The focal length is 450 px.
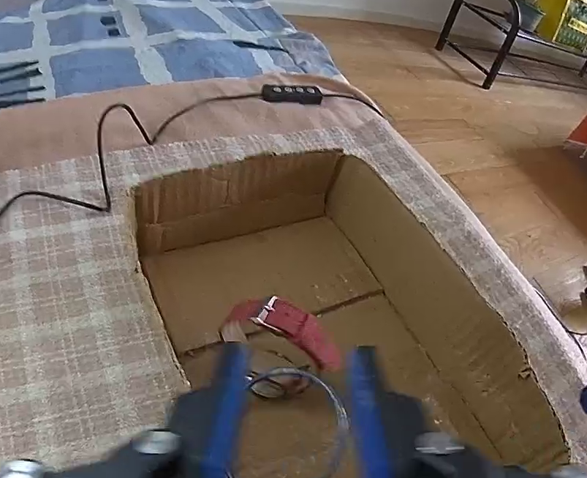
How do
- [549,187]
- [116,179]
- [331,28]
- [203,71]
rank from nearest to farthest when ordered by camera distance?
[116,179]
[203,71]
[549,187]
[331,28]

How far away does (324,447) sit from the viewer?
22.9 cm

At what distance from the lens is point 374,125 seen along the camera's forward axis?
0.459m

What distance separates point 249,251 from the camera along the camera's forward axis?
0.315m

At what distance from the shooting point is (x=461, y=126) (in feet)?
4.189

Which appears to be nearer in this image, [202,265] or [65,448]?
[65,448]

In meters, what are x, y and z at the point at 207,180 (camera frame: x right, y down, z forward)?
(-0.055, -0.037, 0.282)

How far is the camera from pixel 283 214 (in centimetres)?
33.3

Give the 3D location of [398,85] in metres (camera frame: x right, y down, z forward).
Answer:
(0.336, -0.492, 1.361)

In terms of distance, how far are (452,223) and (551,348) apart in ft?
0.455

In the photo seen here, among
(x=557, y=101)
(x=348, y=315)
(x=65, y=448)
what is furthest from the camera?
(x=557, y=101)

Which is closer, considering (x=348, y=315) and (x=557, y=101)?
(x=348, y=315)

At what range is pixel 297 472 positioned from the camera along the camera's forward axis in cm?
21.6

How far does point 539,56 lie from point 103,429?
264.6cm

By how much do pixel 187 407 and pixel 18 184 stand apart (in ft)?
1.000

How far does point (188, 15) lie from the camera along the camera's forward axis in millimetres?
653

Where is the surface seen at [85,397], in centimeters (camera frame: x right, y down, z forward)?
(-11.5, 8.8, 22.0)

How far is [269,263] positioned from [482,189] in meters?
0.916

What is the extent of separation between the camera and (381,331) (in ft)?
0.966

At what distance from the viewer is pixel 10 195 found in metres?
0.301

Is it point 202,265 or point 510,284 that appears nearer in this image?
point 202,265

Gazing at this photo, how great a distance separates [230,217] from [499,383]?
0.208 metres

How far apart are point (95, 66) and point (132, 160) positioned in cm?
21.7
